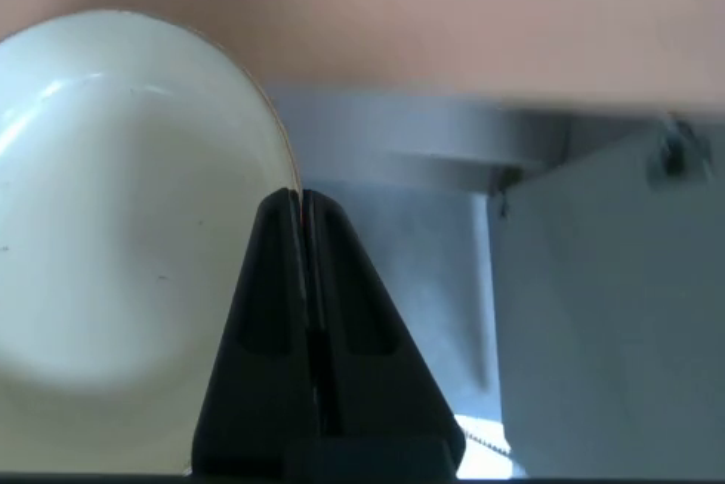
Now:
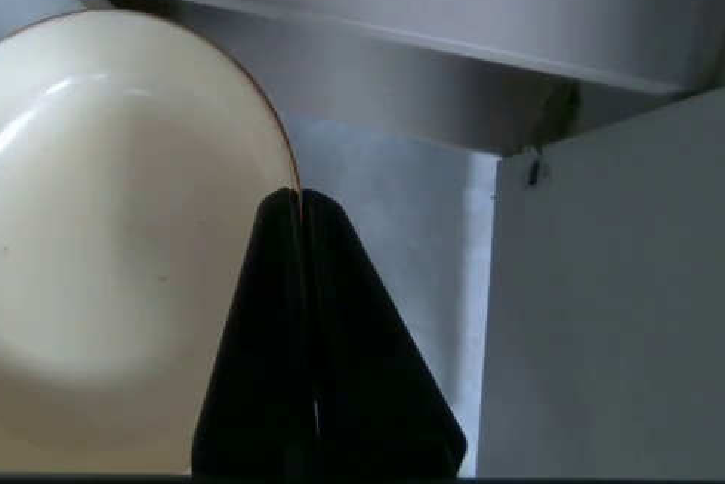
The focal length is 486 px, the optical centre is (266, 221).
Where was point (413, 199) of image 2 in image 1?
[435, 232]
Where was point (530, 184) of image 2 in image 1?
[502, 217]
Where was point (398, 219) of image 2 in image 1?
[426, 248]
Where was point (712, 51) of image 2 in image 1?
[556, 153]
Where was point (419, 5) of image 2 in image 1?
[404, 143]
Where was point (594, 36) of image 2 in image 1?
[497, 150]
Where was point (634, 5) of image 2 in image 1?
[514, 133]
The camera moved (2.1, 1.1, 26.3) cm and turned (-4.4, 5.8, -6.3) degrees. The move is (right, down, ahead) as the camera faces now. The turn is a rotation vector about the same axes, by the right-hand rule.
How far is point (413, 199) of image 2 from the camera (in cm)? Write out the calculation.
Same point in image 1: (435, 232)
Lens distortion: small
Corrected for the turn = (435, 232) rotated by (4.4, -5.8, 6.3) degrees = (381, 210)
Disparity in x = 381 - 413 = -32 px
Pixels from centre = 381 - 266 = 115 px
Depth = (focal length × move right - pixels from centre × move ahead) / disparity = (486 × 2.1 - 115 × 26.3) / (-32) = (1020.6 - 3024.5) / (-32) = -2003.9 / (-32) = 62.6 cm
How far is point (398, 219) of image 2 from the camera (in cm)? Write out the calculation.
Same point in image 1: (426, 248)
Lens distortion: small
Corrected for the turn = (426, 248) rotated by (4.4, -5.8, 6.3) degrees = (371, 225)
Disparity in x = 371 - 398 = -27 px
Pixels from centre = 371 - 266 = 105 px
Depth = (focal length × move right - pixels from centre × move ahead) / disparity = (486 × 2.1 - 105 × 26.3) / (-27) = (1020.6 - 2761.5) / (-27) = -1740.9 / (-27) = 64.5 cm
